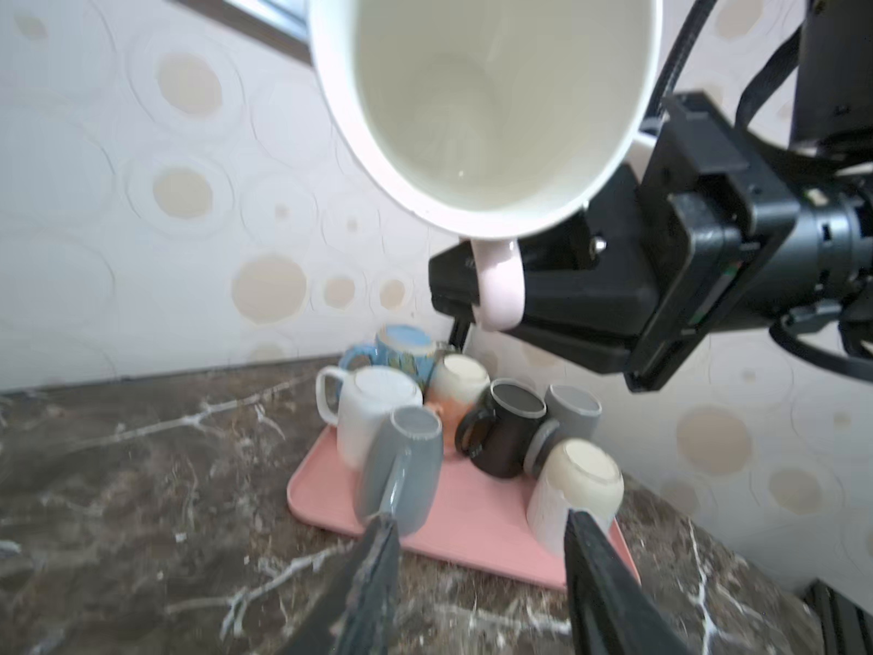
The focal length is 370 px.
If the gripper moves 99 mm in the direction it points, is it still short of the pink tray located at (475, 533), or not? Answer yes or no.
Yes
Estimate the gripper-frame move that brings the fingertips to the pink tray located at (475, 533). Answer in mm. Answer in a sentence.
The hand-frame displacement from the fingertips to the pink tray located at (475, 533) is 2 mm to the left, 274 mm down and 198 mm forward.
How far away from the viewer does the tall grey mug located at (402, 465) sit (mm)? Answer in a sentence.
Measured from the camera, the tall grey mug located at (402, 465) is 331 mm away.
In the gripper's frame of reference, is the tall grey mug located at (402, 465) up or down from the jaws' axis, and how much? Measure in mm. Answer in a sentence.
For the arm to point straight at the tall grey mug located at (402, 465), its up/down shift in gripper coordinates is 164 mm down.
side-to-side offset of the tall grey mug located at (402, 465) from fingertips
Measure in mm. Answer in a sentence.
The left/right gap between the gripper fingers and the tall grey mug located at (402, 465) measures 67 mm to the left.
